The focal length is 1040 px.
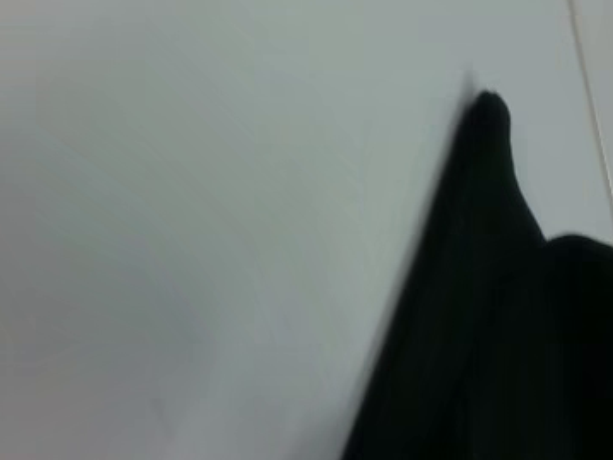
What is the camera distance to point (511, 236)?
0.288m

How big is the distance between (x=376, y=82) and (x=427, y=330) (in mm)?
58

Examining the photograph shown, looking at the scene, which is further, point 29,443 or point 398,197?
point 398,197

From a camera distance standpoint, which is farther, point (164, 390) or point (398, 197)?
point (398, 197)

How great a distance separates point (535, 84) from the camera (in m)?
0.340

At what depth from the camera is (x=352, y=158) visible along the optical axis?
22.2cm

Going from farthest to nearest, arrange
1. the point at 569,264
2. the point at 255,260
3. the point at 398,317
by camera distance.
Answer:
the point at 569,264
the point at 398,317
the point at 255,260

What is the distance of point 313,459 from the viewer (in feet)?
0.666

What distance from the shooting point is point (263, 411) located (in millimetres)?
187

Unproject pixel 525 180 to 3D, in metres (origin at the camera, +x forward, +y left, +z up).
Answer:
(0.326, -0.067, 0.015)

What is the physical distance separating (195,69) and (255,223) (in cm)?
3.1

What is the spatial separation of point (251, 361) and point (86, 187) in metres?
0.052

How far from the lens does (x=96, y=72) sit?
149 mm

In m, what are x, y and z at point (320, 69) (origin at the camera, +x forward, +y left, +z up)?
(0.211, -0.003, 0.033)

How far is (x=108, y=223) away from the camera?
0.495 ft

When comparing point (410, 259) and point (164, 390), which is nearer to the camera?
point (164, 390)

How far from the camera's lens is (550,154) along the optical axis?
0.351 meters

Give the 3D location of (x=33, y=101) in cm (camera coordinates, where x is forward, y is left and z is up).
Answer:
(13.8, 3.7, 1.7)

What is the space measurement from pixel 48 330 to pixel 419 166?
0.134 m

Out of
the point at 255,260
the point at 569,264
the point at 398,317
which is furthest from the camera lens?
the point at 569,264

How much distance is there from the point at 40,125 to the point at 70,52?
13 mm

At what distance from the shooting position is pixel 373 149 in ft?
0.760

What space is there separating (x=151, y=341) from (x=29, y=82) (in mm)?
45
